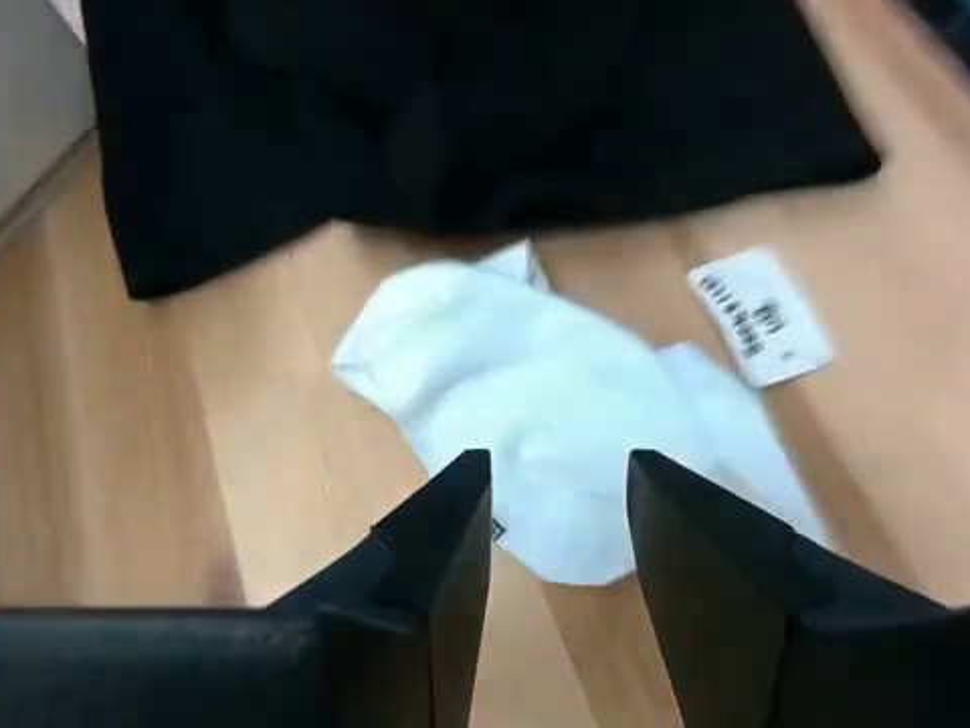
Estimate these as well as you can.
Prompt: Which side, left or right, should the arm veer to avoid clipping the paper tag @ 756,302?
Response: left

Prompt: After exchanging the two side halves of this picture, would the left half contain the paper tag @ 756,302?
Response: yes

